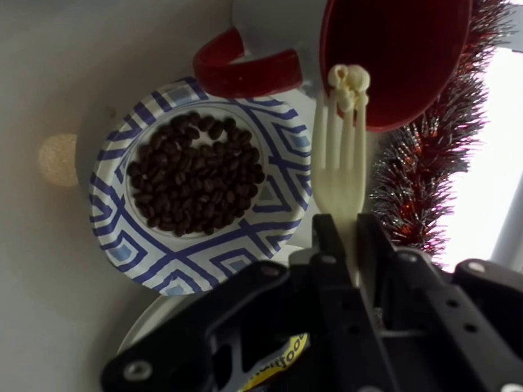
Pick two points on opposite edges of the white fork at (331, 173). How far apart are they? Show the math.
True size: about 2.4 cm
Edge pixels: (311, 173), (366, 174)
Size in the image = sqrt((366 - 311)^2 + (174 - 173)^2) = 55 px
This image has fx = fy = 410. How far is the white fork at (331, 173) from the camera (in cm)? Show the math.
Distance = focal length * true size / size in the image = 410 * 2.4 / 55 = 17.9 cm
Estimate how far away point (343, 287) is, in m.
0.105
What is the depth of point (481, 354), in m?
0.079
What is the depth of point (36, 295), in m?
0.271
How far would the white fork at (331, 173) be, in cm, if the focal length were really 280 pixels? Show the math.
Distance = focal length * true size / size in the image = 280 * 2.4 / 55 = 12.2 cm
